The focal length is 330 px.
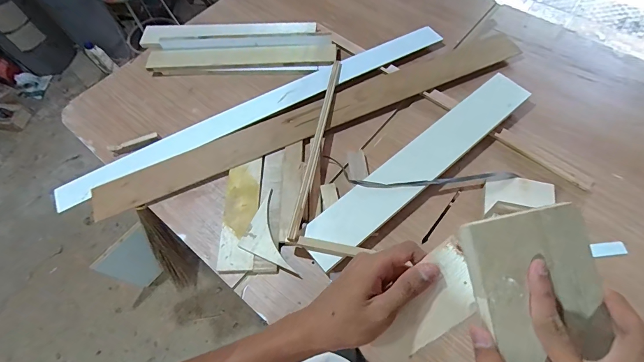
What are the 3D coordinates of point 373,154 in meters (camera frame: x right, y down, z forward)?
(0.134, -0.069, 0.849)

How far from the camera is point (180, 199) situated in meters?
0.82

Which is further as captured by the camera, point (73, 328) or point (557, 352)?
point (73, 328)

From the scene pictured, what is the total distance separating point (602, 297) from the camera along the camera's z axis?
0.25 metres

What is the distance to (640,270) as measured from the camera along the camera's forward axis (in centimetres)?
67.9

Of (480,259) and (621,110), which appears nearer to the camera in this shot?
(480,259)

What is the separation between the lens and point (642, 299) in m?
0.65

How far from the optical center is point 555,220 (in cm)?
25.0

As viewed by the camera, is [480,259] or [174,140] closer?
[480,259]

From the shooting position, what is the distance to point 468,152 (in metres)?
0.82

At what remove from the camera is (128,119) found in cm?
95.2

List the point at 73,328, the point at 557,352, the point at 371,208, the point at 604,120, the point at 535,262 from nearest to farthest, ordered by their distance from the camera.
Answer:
the point at 557,352 → the point at 535,262 → the point at 371,208 → the point at 604,120 → the point at 73,328

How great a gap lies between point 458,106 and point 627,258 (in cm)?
49.9

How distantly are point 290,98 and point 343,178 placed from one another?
28.5 centimetres

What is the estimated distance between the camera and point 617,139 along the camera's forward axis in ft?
2.69

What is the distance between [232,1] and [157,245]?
947 mm

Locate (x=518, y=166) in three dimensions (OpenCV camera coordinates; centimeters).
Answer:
(48.9, -3.6, 80.5)

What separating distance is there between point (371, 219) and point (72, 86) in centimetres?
214.1

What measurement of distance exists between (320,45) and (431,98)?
14.33 inches

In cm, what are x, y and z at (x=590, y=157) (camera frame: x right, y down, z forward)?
(67.3, -5.9, 80.4)

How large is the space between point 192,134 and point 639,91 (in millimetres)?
1222

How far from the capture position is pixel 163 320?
1401 millimetres

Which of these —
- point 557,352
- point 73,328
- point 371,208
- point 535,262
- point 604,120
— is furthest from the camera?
point 73,328
